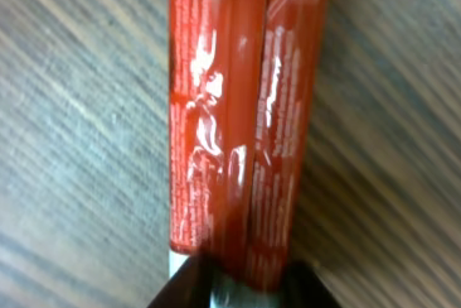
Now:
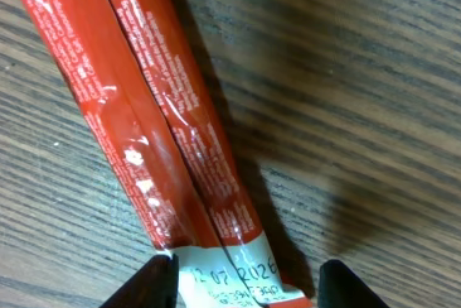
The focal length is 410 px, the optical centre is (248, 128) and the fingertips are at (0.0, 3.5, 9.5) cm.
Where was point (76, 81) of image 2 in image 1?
[182, 70]
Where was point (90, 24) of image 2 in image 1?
[230, 28]
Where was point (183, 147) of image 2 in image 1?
[256, 183]
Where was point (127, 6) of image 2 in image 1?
[280, 35]
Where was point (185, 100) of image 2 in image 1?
[284, 146]
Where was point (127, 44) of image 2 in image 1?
[258, 68]
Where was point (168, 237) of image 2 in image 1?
[192, 245]
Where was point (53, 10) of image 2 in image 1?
out of view
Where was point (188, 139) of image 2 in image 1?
[265, 179]
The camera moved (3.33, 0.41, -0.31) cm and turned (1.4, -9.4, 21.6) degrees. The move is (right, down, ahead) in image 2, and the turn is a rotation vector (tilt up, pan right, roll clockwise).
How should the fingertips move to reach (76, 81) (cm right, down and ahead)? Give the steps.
Match in image 1: (182, 70)
Lens distortion: small
Corrected for the turn = (182, 70) rotated by (-1.4, 9.4, -21.6) degrees = (234, 96)
Shift in x = 234 - 76 = 158 px
Pixels from centre = 234 - 248 = -14 px
Depth = (focal length * move right - pixels from centre * move ahead) / shift = (410 * 3.33 - (-14) * (-0.31)) / 158 = (1365.3 - 4.34) / 158 = 1360.96 / 158 = 8.6 cm
Right of the camera = (x - centre x) * depth / focal length = (76 - 248) * 8.6 / 410 = -3.6 cm
Down from the camera = (y - centre y) * depth / focal length = (81 - 128) * 8.6 / 410 = -1.0 cm
Offset = (right, down, depth) - fingertips = (-3.6, -1.0, 8.6) - (0.0, 3.5, 9.5) = (-3.6, -4.5, -0.9) cm
Between the fingers? no
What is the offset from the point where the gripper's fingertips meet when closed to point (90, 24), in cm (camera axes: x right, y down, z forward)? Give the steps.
Match in image 1: (230, 28)
Lens distortion: small
Corrected for the turn = (230, 28) rotated by (-1.4, 9.4, -21.6) degrees = (262, 39)
Shift in x = 262 - 90 = 172 px
Pixels from centre = 262 - 248 = 14 px
Depth = (focal length * move right - pixels from centre * move ahead) / shift = (410 * 3.33 - 14 * (-0.31)) / 172 = (1365.3 - (-4.34)) / 172 = 1369.64 / 172 = 8.0 cm
Right of the camera = (x - centre x) * depth / focal length = (90 - 248) * 8.0 / 410 = -3.1 cm
Down from the camera = (y - centre y) * depth / focal length = (24 - 128) * 8.0 / 410 = -2.0 cm
Offset = (right, down, depth) - fingertips = (-3.1, -2.0, 8.0) - (0.0, 3.5, 9.5) = (-3.1, -5.5, -1.5) cm
Between the fingers? no
